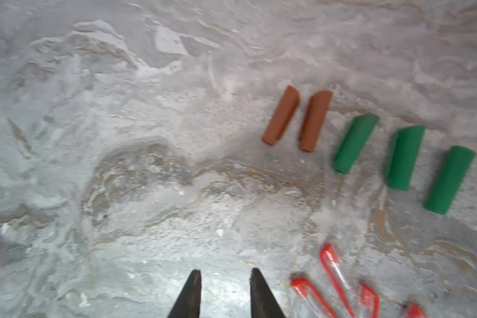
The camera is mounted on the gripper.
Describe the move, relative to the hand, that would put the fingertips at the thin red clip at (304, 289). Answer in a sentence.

You'd move 61 millimeters to the right, 59 millimeters down and 36 millimeters forward.

